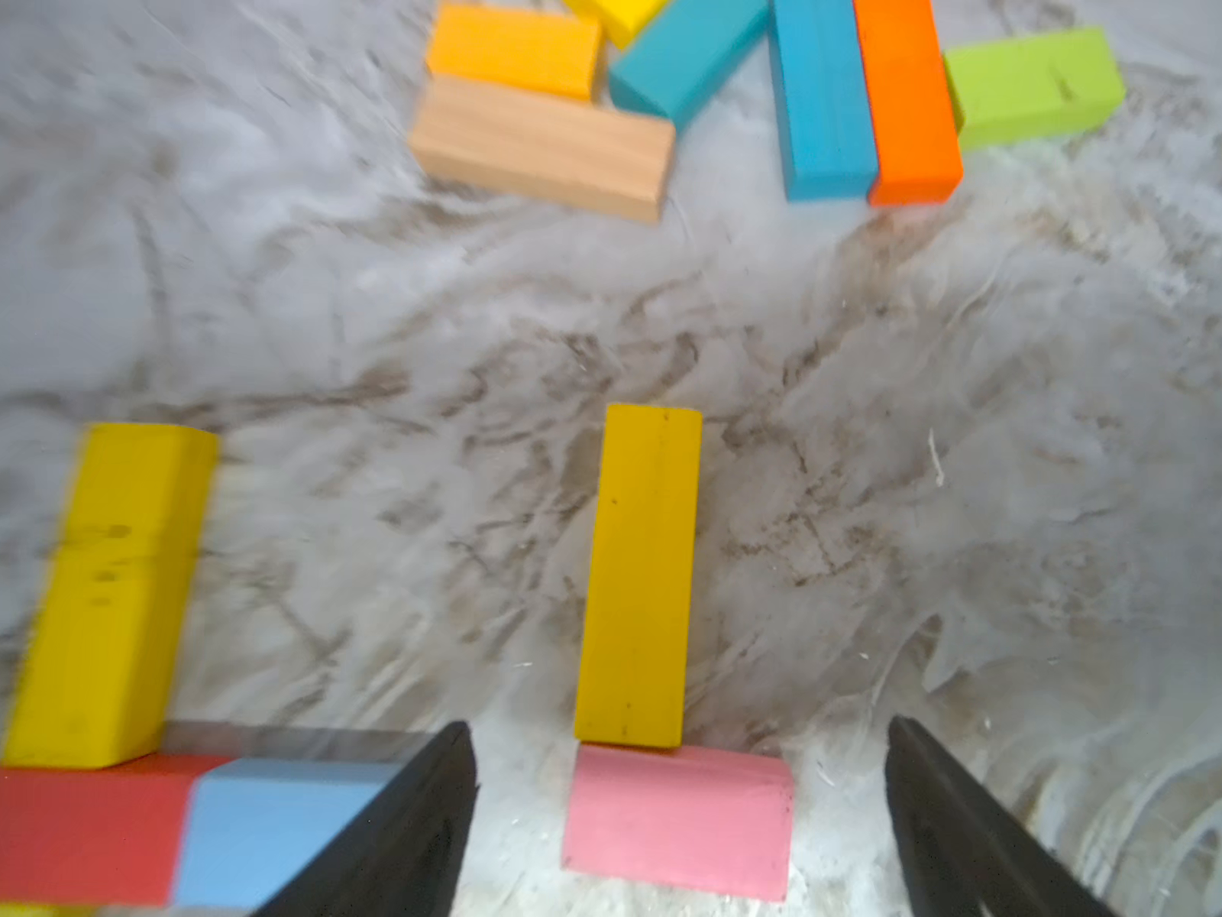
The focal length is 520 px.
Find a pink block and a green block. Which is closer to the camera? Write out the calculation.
Pink block: at (681, 816), depth: about 13.8 cm
Green block: at (1042, 84), depth: about 18.4 cm
Depths: 13.8 < 18.4
Closer: pink block
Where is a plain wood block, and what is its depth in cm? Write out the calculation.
Location: (518, 141)
Opposite edges: (417, 120), (668, 174)
Span in pixels = sqrt((668 - 417)^2 + (174 - 120)^2) = 257 px
Actual span: about 8.9 cm
Depth = focal length * actual span / span in pixels = 520 * 8.9 / 257 = 18.0 cm
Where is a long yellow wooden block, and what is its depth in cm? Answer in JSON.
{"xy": [106, 632], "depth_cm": 14.4}
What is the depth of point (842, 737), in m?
0.154
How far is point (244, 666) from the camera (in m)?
0.156
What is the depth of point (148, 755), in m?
0.148
